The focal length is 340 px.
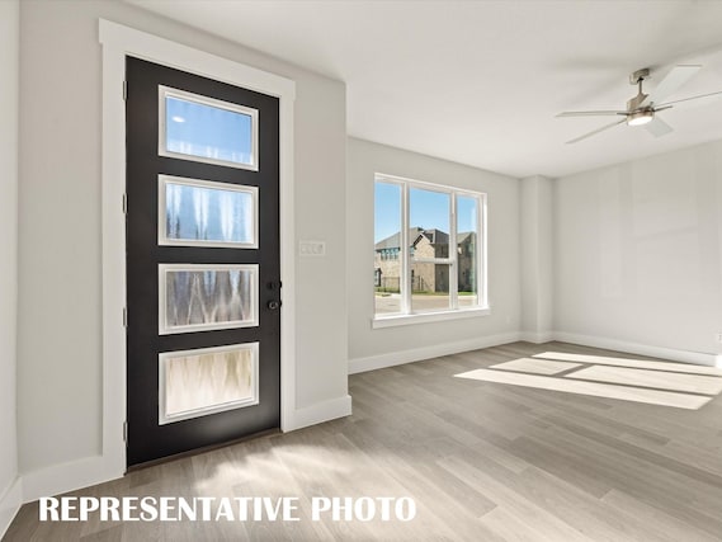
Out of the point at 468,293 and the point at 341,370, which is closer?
the point at 341,370

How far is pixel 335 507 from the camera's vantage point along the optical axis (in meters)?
1.72

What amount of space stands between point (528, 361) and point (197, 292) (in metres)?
4.05

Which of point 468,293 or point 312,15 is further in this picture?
point 468,293

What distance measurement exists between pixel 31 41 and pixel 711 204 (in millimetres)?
6397

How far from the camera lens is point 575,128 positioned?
3.66m

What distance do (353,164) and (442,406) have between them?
2.79 m

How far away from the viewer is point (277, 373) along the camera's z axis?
8.34ft

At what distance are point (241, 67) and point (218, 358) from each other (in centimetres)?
201

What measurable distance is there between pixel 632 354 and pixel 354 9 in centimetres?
543

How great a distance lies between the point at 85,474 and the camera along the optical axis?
6.26 ft

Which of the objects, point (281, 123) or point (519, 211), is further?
point (519, 211)

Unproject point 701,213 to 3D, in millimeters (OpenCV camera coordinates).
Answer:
(4253, -711, 4103)

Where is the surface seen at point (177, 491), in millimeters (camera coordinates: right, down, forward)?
(-976, 1177, 1852)

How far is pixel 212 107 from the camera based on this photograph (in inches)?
92.8

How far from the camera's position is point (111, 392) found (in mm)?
1969

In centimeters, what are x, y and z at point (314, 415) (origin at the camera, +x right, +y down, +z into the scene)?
(-36, 112, 264)

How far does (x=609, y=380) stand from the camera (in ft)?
11.8

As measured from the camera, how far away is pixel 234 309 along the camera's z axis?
242 cm

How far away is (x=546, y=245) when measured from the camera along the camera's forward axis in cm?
565

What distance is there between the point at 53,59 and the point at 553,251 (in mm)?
6340
